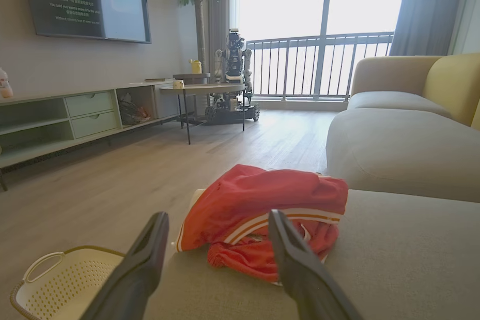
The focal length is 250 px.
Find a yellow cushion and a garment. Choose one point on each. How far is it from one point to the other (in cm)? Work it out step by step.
Yellow cushion: at (458, 74), depth ≈ 139.8 cm
Garment: at (224, 225), depth ≈ 32.0 cm
Offset in the image plane ≈ 155.1 cm
Depth offset = 139.8 - 32.0 = 107.8 cm
Total distance = √(offset in the image plane² + depth offset²) = √(155.1² + 107.8²) = 188.9 cm
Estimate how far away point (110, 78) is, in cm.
214.2
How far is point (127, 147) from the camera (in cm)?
213.2
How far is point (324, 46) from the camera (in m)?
2.973
